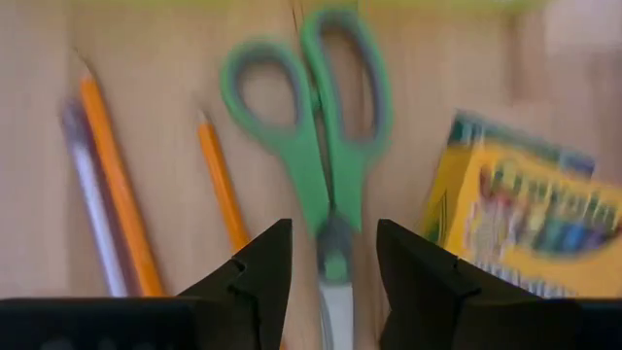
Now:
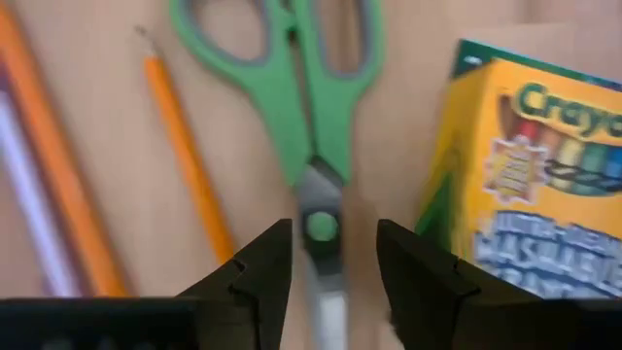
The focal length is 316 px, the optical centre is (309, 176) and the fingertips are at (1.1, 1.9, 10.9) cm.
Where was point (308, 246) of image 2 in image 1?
[322, 273]
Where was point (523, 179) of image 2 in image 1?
[495, 236]
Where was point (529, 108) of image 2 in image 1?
[504, 180]
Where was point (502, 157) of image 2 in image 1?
[480, 217]
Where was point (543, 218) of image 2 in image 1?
[510, 267]
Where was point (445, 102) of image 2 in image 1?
[439, 165]
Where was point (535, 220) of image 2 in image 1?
[504, 269]
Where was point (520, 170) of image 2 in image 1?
[493, 228]
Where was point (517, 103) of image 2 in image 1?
[494, 176]
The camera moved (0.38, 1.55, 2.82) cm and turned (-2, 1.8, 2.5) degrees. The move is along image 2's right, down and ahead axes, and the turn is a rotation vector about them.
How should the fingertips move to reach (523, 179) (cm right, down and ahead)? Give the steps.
Match in image 1: (495, 236)
Lens distortion: small
Without the rotation = (495, 236) rotated by (2, -1.8, -2.5) degrees = (483, 216)
Parallax in x = 483 − 523 = -40 px
Pixels from centre = 483 − 309 = 174 px
Depth = (focal length × move right − pixels from centre × move ahead) ÷ parallax = (316 × 0.38 − 174 × 2.82) ÷ (-40) = (120.08 − 490.68) ÷ (-40) = -370.6 ÷ (-40) = 9.3 cm
Right of the camera = (x − centre x) × depth ÷ focal length = (523 − 309) × 9.3 ÷ 316 = 6.3 cm
Down from the camera = (y − centre y) × depth ÷ focal length = (179 − 176) × 9.3 ÷ 316 = 0.1 cm
From the fingertips = (right, down, depth) − fingertips = (6.3, 0.1, 9.3) − (1.1, 1.9, 10.9) = (5.2, -1.8, -1.6) cm
Would closing now pinch that exact spot? no
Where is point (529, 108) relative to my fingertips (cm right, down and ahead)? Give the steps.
Match in image 1: (504, 180)
Lens distortion: small
Without the rotation = (504, 180) rotated by (2, -1.8, -2.5) degrees = (490, 161)
Parallax in y = 161 − 108 = 53 px
Pixels from centre = 161 − 176 = -15 px
Depth = (focal length × move down − pixels from centre × move ahead) ÷ parallax = (316 × 1.55 − (-15) × 2.82) ÷ 53 = (489.8 − (-42.3)) ÷ 53 = 532.1 ÷ 53 = 10.0 cm
Right of the camera = (x − centre x) × depth ÷ focal length = (529 − 309) × 10.0 ÷ 316 = 7.0 cm
Down from the camera = (y − centre y) × depth ÷ focal length = (108 − 176) × 10.0 ÷ 316 = -2.2 cm
From the fingertips = (right, down, depth) − fingertips = (7.0, -2.2, 10.0) − (1.1, 1.9, 10.9) = (5.9, -4.1, -0.9) cm
Would closing now pinch that exact spot? no
